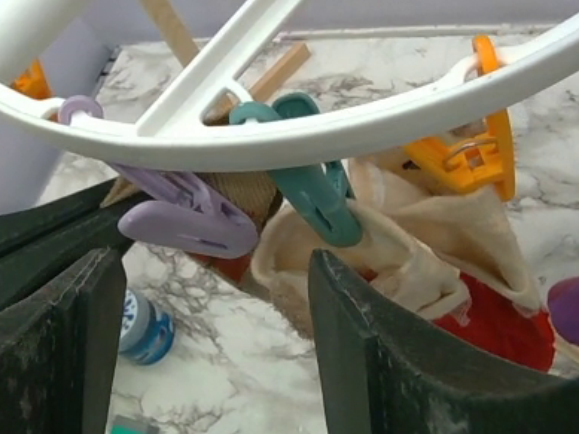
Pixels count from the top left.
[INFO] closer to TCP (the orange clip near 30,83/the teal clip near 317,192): the teal clip
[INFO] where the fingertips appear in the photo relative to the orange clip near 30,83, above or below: below
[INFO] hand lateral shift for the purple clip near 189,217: left: 0.3 in
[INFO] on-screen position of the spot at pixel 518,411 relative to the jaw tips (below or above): below
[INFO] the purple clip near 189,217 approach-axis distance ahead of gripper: 1.3 in
